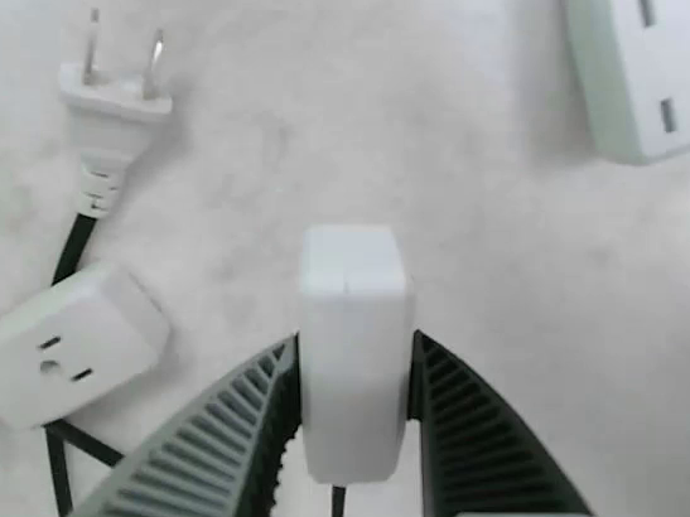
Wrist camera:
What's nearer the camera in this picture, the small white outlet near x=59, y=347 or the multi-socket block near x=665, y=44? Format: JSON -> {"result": "multi-socket block"}
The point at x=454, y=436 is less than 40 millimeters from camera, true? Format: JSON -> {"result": false}
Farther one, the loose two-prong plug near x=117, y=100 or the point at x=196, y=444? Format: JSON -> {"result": "loose two-prong plug near x=117, y=100"}
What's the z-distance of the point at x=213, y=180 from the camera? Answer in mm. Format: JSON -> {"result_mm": 135}
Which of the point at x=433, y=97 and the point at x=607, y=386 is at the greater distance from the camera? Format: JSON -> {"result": "point at x=607, y=386"}
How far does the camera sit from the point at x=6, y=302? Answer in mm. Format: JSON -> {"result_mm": 149}
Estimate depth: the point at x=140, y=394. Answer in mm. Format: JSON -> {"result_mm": 163}
